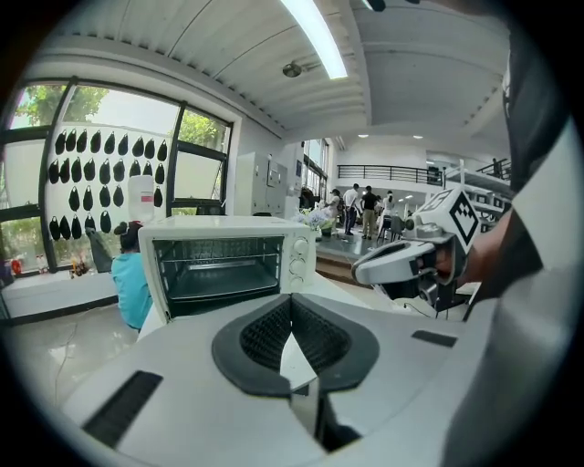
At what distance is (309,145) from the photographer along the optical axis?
4334 mm

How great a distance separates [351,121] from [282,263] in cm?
305.6

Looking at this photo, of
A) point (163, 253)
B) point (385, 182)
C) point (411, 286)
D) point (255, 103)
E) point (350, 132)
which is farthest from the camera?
point (385, 182)

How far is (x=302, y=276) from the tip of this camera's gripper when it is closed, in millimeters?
331

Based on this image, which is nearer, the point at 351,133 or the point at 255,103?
the point at 255,103

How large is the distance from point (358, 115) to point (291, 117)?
1.330 m

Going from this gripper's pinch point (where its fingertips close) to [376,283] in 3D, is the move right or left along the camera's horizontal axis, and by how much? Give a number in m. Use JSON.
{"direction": "right", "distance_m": 0.090}

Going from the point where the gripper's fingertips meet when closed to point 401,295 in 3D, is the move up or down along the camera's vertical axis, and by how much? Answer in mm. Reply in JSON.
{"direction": "down", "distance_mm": 40}

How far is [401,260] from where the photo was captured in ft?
0.410

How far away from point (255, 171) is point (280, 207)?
2.935 feet

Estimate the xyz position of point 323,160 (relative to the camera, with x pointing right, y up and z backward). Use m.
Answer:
(1.219, 2.618, -4.899)

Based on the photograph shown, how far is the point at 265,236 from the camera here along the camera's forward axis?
351mm

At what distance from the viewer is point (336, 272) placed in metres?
2.170

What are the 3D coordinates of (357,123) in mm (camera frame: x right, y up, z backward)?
(1258, 2013, -2123)

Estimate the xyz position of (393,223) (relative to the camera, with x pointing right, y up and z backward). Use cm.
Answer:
(261.8, 13.7, -307.1)

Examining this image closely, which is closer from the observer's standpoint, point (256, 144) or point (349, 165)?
point (256, 144)

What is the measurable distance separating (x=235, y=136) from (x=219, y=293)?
2.590 metres

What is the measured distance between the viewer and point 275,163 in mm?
2304

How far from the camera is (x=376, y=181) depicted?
459.2cm

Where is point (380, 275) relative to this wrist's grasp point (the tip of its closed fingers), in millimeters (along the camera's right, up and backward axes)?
(92, 0, -26)

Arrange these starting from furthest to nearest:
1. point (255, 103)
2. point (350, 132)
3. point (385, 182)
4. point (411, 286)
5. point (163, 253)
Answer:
1. point (385, 182)
2. point (350, 132)
3. point (255, 103)
4. point (163, 253)
5. point (411, 286)

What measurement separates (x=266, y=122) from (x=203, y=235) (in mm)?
3024

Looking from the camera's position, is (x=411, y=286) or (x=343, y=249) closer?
(x=411, y=286)

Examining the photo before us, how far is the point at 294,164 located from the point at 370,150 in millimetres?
3276

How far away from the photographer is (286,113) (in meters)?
2.281

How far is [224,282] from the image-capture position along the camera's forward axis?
39.4 cm

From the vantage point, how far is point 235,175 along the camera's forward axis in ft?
6.884
